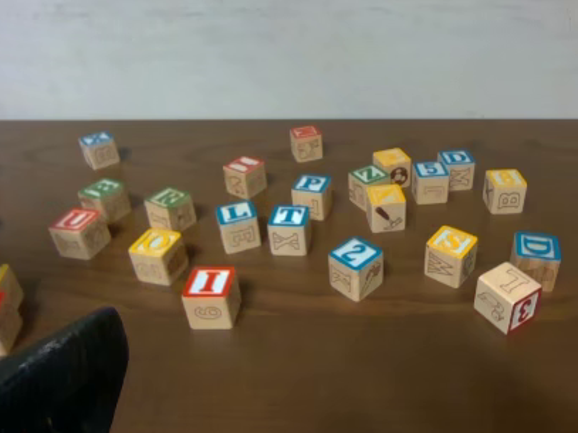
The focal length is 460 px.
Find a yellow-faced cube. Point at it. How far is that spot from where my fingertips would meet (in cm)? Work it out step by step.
Where the fingertips would meet: at (353, 351), depth ≈ 9.5 cm
Yellow-faced cube: at (452, 243), depth ≈ 34.5 cm
Forward = object depth - fingertip depth = 34.5 - 9.5 = 25.0 cm
Right of the fingertips ≈ 7.3 cm
Down from the fingertips ≈ 1.1 cm
Straight-line distance = √(forward² + right² + down²) = √(25.0² + 7.3² + 1.1²) = 26.1 cm
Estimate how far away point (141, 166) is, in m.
0.523
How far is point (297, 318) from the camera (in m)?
0.326
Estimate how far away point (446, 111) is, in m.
0.620
